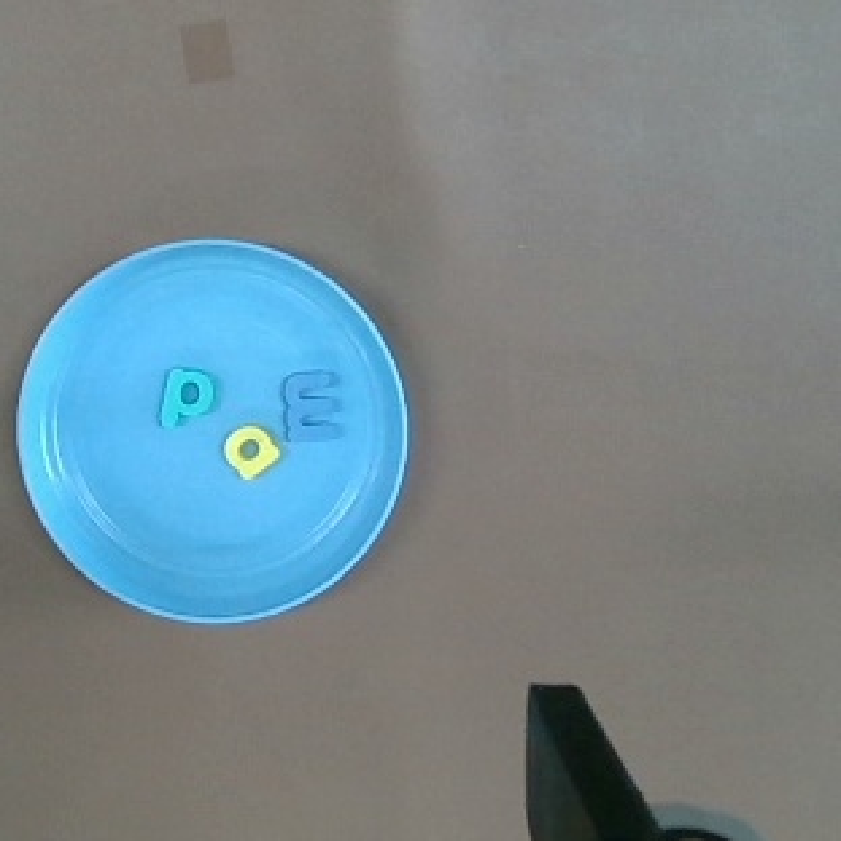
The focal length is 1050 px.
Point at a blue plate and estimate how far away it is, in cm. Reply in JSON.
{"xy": [211, 408], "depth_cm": 54.6}
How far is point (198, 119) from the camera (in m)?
0.539
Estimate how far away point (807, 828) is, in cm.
56.8
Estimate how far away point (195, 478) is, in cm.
54.9
